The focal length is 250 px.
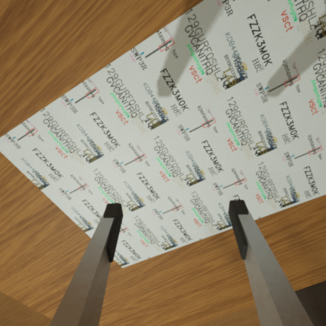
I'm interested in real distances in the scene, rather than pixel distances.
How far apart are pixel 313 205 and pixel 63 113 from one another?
26.1cm

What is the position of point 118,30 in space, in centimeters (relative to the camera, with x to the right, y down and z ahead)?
(-3.3, -9.7, 18.4)

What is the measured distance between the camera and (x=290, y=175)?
0.241 metres

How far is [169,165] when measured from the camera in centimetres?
24.3

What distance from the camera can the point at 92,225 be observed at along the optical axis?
292 mm

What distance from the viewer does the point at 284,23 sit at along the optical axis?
17.5 centimetres

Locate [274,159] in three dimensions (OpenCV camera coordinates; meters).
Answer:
(0.104, -0.003, 0.233)

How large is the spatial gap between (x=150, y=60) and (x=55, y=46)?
72 millimetres

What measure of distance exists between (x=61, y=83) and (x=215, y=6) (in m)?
0.131

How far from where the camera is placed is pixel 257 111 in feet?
0.688

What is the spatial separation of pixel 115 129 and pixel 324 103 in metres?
0.177

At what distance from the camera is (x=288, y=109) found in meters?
0.207

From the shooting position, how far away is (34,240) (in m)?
0.312

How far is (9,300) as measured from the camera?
2.018m

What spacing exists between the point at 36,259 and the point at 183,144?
253 millimetres

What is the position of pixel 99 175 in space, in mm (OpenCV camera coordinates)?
(-64, 13, 254)

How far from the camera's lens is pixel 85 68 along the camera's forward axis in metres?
0.200

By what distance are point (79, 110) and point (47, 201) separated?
11.8cm
